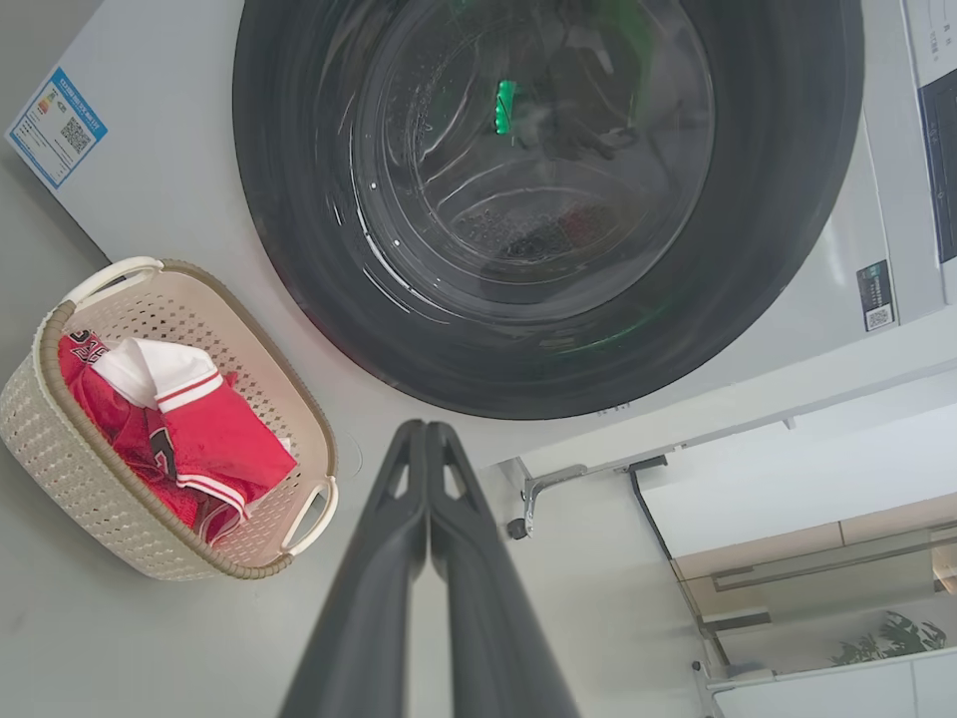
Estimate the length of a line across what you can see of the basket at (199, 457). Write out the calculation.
Real size ≈ 27.6 cm
Edges: (57, 308), (293, 556)
Size in pixels = √((293 - 57)² + (556 - 308)²) = 342 px
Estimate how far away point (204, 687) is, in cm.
53.8
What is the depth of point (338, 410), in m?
0.596
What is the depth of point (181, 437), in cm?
41.4
